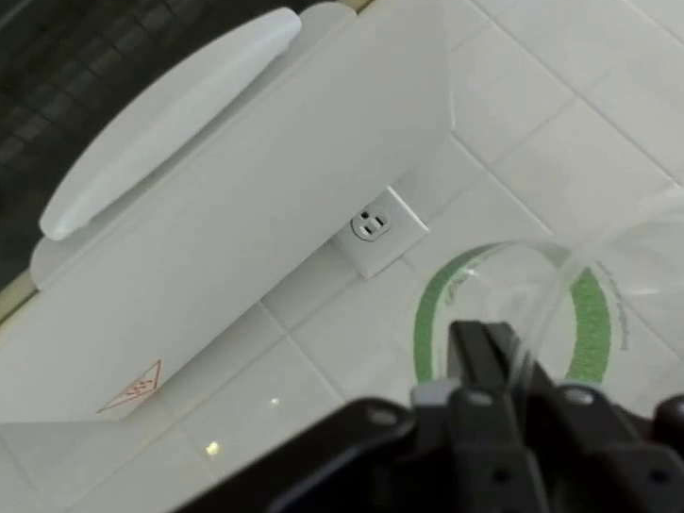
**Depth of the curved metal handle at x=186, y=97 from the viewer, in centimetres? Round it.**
29

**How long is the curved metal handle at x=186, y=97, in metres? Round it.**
0.15

